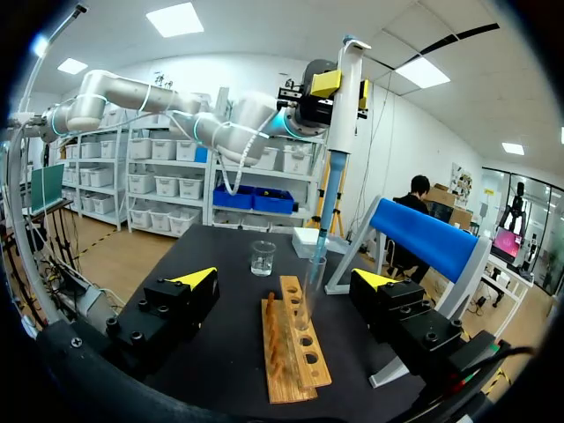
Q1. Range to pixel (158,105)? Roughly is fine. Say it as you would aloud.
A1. Forty-five centimetres.

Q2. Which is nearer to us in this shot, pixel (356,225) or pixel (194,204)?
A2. Pixel (194,204).

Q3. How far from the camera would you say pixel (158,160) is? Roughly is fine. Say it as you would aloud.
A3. One hundred sixty-nine centimetres.

